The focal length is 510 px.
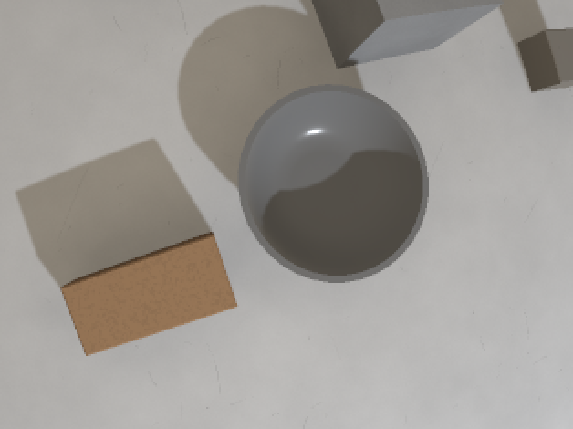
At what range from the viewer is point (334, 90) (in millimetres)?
217

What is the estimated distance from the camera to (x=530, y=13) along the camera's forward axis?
0.873 feet

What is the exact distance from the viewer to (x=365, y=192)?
245 mm

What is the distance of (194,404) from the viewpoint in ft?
0.775

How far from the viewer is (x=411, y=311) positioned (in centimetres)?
25.4

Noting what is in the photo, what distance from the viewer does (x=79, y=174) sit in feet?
0.744

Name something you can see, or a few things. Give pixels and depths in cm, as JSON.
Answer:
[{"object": "box", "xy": [150, 294], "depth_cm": 20.4}, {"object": "bowl", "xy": [333, 183], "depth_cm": 24.2}]

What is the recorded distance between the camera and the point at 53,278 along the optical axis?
0.225 metres

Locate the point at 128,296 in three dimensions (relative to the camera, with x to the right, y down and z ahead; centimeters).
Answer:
(-6.5, 3.4, 20.2)

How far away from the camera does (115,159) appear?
0.753 ft

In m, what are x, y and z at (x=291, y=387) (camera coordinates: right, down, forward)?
(0.004, 0.085, 0.244)

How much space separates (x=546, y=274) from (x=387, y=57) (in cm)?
14.6
